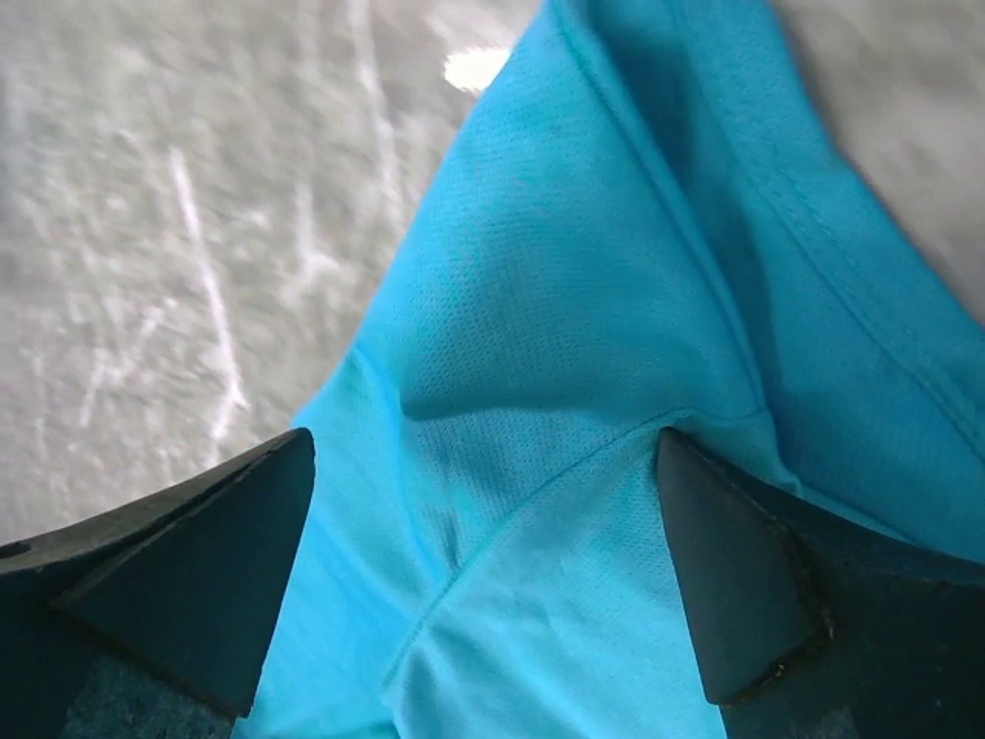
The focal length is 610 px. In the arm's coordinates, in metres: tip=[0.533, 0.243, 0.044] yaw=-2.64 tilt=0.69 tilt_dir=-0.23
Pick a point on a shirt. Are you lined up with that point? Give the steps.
Shirt: at (616, 307)
Where the gripper would land if it went straight down: (507, 421)
Error right in the picture ≈ 0.026 m
Error up in the picture ≈ 0.035 m
Picture right, in the arm's axes = (cos(yaw), sin(yaw)) = (cos(-2.64), sin(-2.64)) = (-0.877, -0.481)
Picture up, in the arm's axes = (-sin(yaw), cos(yaw)) = (0.481, -0.877)
Move = error right · picture right + error up · picture up = 0.026 · (-0.877, -0.481) + 0.035 · (0.481, -0.877) = (-0.006, -0.043) m
New position = tip + move = (0.533, 0.243) + (-0.006, -0.043) = (0.527, 0.200) m
Length of the move = √((-0.006)² + (-0.043)²) = 0.043 m
Lined up (within 0.02 m)? 0.043 ≥ 0.02, so no
